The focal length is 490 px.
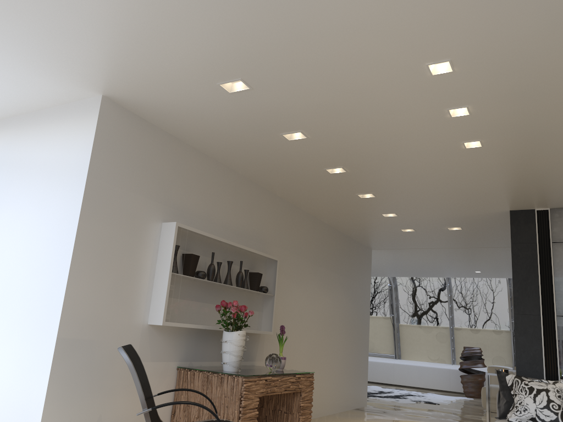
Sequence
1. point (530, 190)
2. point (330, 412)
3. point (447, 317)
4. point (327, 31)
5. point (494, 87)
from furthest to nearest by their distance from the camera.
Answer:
point (447, 317) > point (330, 412) > point (530, 190) > point (494, 87) > point (327, 31)

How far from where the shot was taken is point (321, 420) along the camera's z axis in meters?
6.89

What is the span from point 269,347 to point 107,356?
8.33ft

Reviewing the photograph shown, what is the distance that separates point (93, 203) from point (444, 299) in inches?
466

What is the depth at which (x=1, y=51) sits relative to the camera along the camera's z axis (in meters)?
3.46

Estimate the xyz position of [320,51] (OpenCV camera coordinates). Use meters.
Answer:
(0.25, -1.03, 3.15)

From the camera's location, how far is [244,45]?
10.3ft

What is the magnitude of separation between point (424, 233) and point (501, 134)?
3969 mm

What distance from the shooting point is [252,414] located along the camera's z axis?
4267 millimetres

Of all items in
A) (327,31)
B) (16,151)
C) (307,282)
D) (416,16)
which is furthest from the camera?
(307,282)

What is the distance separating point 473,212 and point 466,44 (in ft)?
12.9

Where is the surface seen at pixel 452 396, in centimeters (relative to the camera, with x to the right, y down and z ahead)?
(424, 461, 1212)

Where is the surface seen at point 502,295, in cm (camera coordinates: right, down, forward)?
(587, 226, 1298)

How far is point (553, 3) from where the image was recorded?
256 centimetres

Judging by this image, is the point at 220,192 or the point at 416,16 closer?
the point at 416,16

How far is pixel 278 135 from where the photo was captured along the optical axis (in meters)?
4.52

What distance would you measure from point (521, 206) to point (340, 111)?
339cm

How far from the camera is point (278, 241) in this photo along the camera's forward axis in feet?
21.0

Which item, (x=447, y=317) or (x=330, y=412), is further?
(x=447, y=317)

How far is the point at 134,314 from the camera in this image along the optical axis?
4.17 metres

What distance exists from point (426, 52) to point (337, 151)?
5.91 feet

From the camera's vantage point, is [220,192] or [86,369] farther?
[220,192]

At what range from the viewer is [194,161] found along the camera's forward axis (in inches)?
196
